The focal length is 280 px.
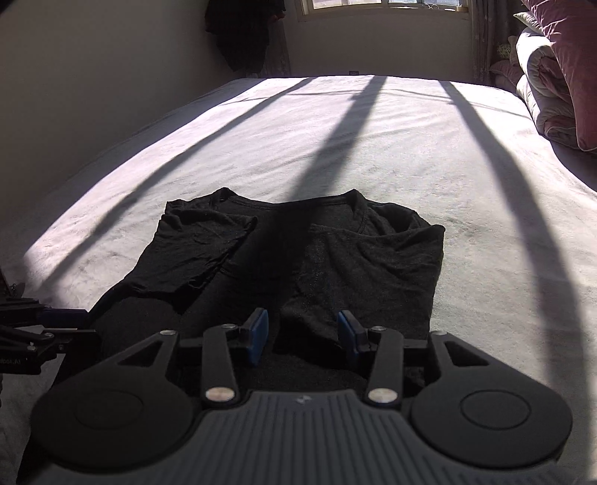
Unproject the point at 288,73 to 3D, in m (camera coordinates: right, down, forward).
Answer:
(-0.118, -1.589, 2.175)

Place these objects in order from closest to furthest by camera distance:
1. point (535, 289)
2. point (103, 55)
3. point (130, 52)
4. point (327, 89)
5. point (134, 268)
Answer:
point (535, 289) → point (134, 268) → point (327, 89) → point (103, 55) → point (130, 52)

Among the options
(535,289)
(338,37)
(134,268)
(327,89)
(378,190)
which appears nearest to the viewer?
(535,289)

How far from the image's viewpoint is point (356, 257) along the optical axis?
25.5 cm

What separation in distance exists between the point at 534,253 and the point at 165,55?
2209mm

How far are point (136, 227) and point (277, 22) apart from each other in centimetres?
240.8

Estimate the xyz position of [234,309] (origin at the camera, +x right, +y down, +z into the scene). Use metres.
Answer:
(-0.058, 0.053, 0.232)

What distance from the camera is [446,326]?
0.628 feet

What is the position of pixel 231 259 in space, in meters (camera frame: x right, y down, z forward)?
(-0.072, 0.012, 0.280)

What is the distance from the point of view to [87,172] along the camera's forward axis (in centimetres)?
71.3

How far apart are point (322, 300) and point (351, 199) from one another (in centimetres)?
14.8

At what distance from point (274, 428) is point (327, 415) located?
0.012 m

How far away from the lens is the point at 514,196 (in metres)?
0.294

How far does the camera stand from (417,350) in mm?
82

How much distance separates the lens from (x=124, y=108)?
52.22 inches

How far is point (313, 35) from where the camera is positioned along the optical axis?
1872 millimetres

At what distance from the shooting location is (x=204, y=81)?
1.814 metres

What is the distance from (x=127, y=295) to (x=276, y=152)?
35.0 cm

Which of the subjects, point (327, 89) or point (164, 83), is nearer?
point (327, 89)

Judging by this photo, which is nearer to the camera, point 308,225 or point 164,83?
point 308,225

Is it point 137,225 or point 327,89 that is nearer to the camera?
point 137,225

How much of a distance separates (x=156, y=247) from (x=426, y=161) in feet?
1.340

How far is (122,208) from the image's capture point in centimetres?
43.4
